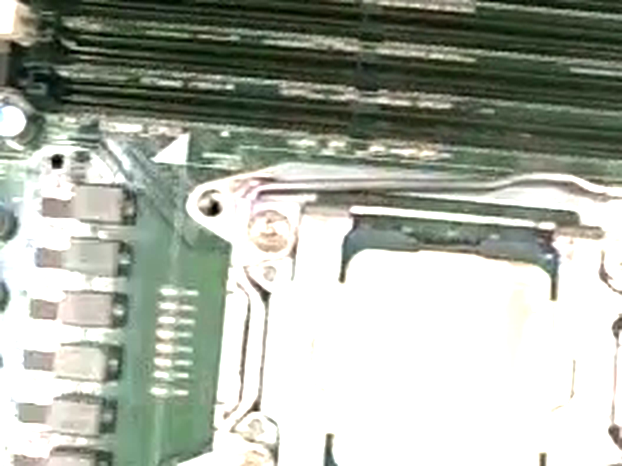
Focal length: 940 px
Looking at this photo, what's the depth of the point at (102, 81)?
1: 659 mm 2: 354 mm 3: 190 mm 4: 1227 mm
3

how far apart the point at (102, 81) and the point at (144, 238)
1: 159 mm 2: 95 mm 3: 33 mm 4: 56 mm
3

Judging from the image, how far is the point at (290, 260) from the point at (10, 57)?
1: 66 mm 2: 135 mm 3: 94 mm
1

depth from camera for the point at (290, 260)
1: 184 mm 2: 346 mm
1

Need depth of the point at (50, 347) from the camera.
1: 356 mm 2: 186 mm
2

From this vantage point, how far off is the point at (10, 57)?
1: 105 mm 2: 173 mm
2

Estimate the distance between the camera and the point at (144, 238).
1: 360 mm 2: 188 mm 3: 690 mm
2

